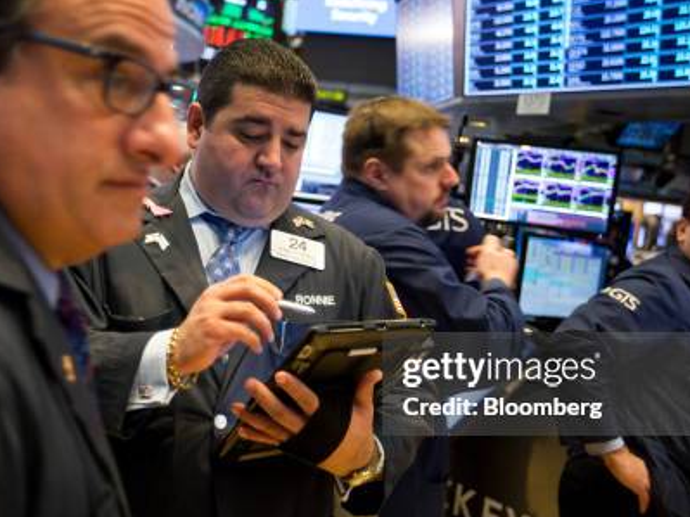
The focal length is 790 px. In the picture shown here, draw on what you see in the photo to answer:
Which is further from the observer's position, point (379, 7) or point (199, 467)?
point (379, 7)

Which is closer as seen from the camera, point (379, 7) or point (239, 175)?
point (239, 175)

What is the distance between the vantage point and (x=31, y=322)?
74 centimetres

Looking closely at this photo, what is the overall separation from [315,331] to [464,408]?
5.42 feet

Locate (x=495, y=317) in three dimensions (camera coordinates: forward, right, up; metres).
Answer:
(2.63, 0.49, -0.19)

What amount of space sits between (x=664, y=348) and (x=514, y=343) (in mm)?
542

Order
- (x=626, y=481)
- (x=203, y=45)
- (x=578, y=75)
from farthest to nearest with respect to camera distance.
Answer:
(x=203, y=45) → (x=578, y=75) → (x=626, y=481)

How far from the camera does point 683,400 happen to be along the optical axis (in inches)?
110

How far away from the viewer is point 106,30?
2.73 feet

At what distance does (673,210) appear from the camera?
5.86 m

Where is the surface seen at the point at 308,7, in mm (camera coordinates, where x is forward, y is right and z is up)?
(9993, -464, 3163)

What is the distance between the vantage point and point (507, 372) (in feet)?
9.23

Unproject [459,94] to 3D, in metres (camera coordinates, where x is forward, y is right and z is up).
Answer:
(4.74, 0.67, 0.97)

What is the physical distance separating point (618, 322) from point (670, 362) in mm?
222

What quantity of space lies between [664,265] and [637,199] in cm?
276

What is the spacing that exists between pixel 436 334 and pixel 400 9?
13.3ft

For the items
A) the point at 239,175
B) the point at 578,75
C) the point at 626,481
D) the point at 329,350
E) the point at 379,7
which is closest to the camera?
the point at 329,350

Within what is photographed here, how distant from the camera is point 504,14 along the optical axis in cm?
425

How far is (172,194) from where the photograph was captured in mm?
1856

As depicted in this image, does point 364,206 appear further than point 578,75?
No

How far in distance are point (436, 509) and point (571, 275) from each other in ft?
5.14

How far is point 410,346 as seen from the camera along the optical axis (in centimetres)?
163

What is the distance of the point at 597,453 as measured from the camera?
275 centimetres
